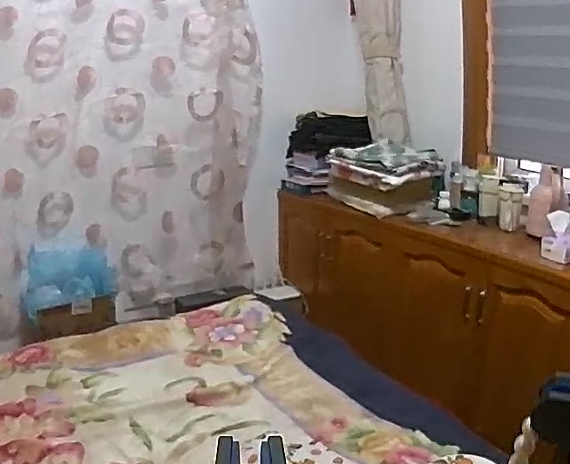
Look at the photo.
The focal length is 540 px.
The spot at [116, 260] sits 2.11 meters from the camera.
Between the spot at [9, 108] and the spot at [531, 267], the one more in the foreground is the spot at [531, 267].
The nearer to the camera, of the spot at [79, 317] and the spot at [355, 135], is the spot at [79, 317].
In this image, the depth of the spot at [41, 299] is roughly 1.87 meters.
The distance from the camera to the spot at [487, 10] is 1.91 meters.
